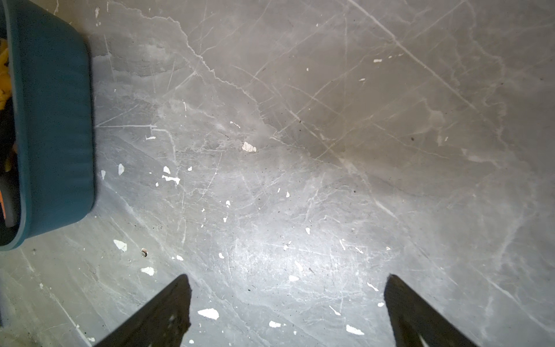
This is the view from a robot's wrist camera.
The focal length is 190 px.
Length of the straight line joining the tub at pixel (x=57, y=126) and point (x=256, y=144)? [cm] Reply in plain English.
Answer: The vector from the tub at pixel (x=57, y=126) to point (x=256, y=144) has a length of 20.6 cm.
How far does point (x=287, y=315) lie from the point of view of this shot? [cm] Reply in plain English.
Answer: The camera sees point (x=287, y=315) at a depth of 19.9 cm.
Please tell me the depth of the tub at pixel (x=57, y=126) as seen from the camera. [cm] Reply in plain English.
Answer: The distance from the camera to the tub at pixel (x=57, y=126) comes out to 20.0 cm.
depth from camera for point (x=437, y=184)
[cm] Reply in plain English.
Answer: The camera sees point (x=437, y=184) at a depth of 15.9 cm.
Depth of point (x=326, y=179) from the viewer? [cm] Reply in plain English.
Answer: Measured from the camera, point (x=326, y=179) is 17.9 cm away.
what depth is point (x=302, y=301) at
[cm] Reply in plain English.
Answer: Relative to the camera, point (x=302, y=301) sits at a depth of 19.4 cm.
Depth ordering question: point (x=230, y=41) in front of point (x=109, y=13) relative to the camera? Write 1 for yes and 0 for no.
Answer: 1
